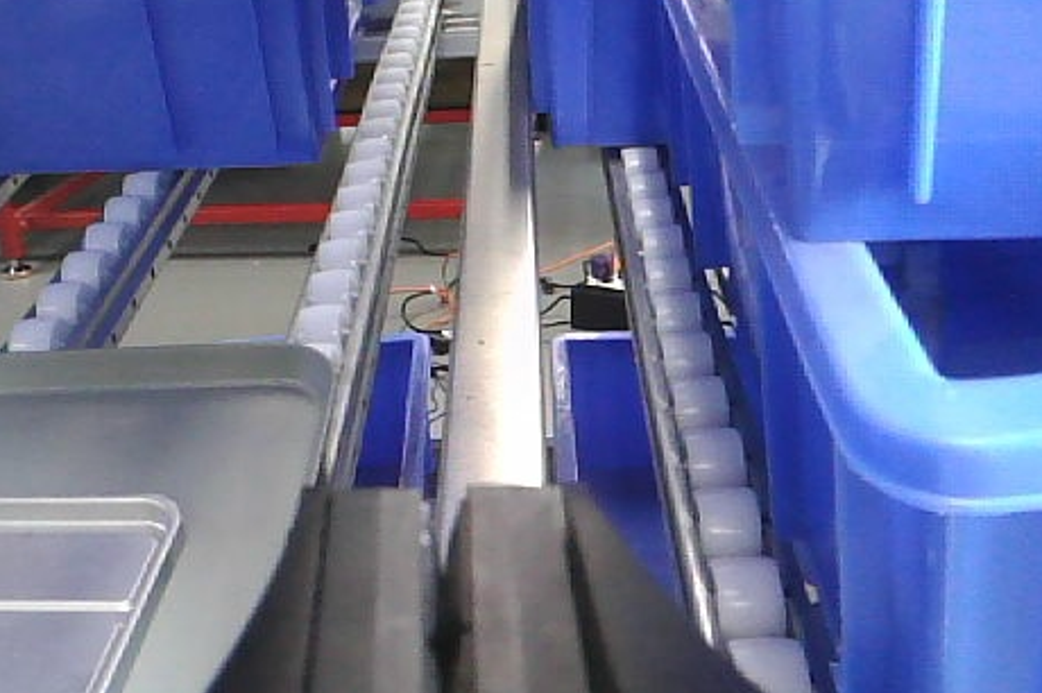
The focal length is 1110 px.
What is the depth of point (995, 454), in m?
0.187
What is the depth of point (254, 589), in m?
0.364
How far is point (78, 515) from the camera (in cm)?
40.7
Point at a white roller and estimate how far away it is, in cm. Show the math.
Position in the image: (744, 578)
Opposite edges: (717, 599), (782, 593)
Span in the image = sqrt((782 - 717)^2 + (599 - 593)^2) = 65 px
Real span: about 2.2 cm
Depth = focal length * real span / span in the image = 1110 * 2.2 / 65 = 37.6 cm
